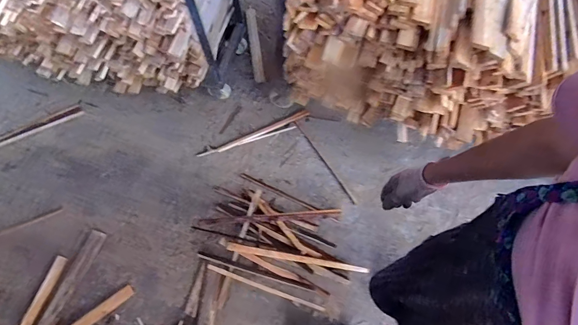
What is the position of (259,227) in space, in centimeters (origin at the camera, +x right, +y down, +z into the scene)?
(-12.5, 27.9, 140.4)

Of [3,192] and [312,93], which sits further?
[3,192]

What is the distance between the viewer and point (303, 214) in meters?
1.430

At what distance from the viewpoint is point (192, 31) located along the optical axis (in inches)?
47.79

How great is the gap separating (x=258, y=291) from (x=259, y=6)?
1.541m

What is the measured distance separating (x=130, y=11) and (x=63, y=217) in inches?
37.58

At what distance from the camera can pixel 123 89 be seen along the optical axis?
1.510 meters

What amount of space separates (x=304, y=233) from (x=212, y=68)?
31.51 inches

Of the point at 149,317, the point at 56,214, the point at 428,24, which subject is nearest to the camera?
the point at 428,24

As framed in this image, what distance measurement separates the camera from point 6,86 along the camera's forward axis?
1668mm

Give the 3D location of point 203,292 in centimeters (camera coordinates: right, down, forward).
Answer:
(-33.8, 51.7, 130.7)

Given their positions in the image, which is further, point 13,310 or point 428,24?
point 13,310

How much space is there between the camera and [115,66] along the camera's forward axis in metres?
1.377

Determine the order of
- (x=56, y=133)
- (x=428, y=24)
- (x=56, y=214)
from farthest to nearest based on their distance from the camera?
(x=56, y=133)
(x=56, y=214)
(x=428, y=24)

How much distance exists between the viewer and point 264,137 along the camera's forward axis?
5.197ft

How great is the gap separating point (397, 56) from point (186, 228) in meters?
1.077

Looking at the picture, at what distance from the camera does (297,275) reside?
1.342m

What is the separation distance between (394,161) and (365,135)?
0.184 m

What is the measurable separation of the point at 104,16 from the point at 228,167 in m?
0.759

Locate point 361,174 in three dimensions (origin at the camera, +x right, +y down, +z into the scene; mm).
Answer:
(330, 57, 1499)

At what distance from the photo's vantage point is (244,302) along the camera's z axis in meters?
1.311

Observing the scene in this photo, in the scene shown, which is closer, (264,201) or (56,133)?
(264,201)

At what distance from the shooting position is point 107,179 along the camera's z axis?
5.002 ft
